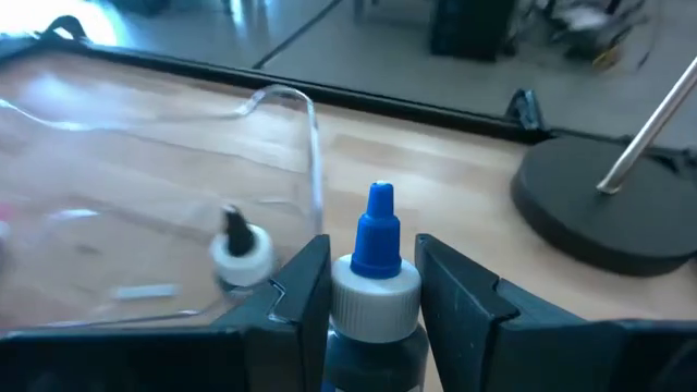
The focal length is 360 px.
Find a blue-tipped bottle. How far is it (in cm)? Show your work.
Position in the image: (376, 338)
Opposite edges: (333, 285), (420, 292)
Apparent size = sqrt((420 - 333)**2 + (292 - 285)**2) = 87 px
Actual size ~ 2.2 cm
Distance from the camera = focal length * actual size / apparent size = 360 * 2.2 / 87 = 9.1 cm
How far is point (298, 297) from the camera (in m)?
0.07
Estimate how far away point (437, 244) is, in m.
0.10
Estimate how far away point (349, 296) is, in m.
0.09
